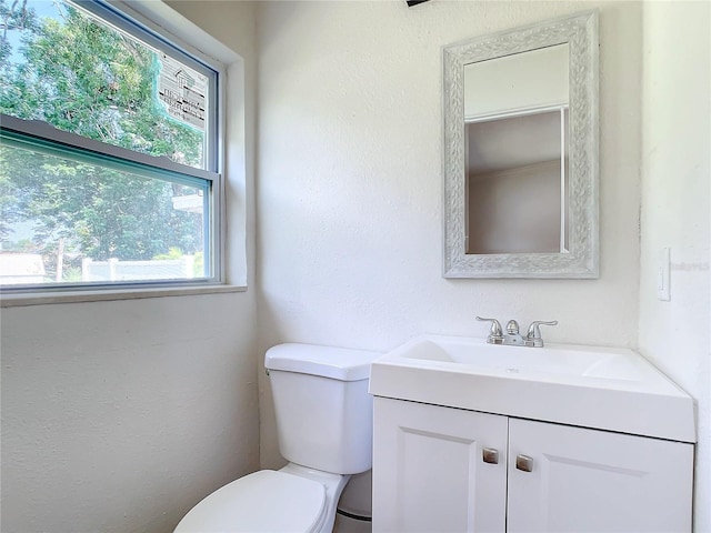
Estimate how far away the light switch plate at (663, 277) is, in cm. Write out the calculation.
Edge pixels: (664, 248), (664, 301)
Physical size ~ 12.4 cm
Size in pixels = 301 - 248 = 53 px
Focal length ~ 360 px
Distance = focal length * physical size / size in pixels = 360 * 12.4 / 53 = 84.2 cm
